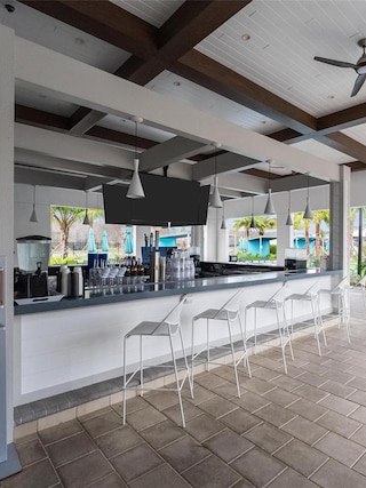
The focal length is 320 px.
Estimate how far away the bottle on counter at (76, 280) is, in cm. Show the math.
Endpoints: (76, 265), (76, 298)
Real size ≈ 27.0 cm
Size in pixels = 298 - 265 = 33 px
Depth = focal length × real size / size in pixels = 320 × 27.0 / 33 = 261.8 cm
